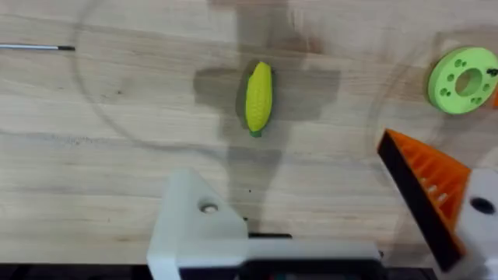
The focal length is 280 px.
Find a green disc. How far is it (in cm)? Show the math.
Pixel: (469, 61)
Endpoints: (462, 47), (462, 113)
Apparent size = 113 - 47 = 66 px
Real size ≈ 8.8 cm
Distance from the camera = focal length × real size / apparent size = 280 × 8.8 / 66 = 37.3 cm
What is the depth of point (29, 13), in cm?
32.2
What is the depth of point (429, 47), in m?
0.38
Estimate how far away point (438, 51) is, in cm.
38.2
